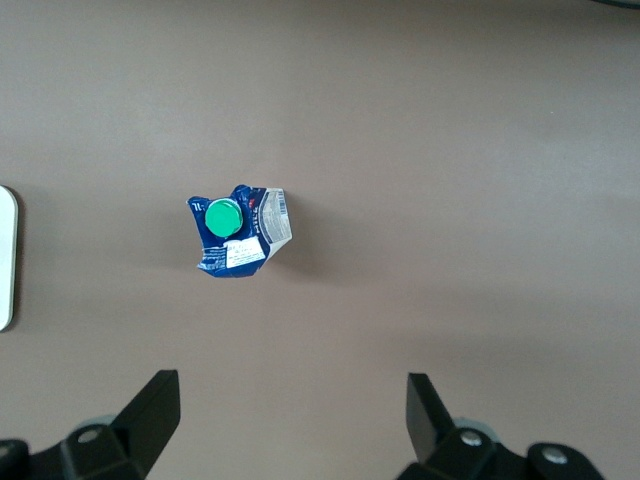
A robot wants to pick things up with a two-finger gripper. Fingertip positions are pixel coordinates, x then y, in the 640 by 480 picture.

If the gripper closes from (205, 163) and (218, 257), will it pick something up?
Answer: No

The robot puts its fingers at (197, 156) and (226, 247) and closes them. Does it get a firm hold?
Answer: No

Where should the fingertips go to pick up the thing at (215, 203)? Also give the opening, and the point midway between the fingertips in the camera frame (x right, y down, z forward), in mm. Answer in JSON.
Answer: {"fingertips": [[226, 185], [239, 279]], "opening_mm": 90, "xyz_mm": [-85, -8, 369]}

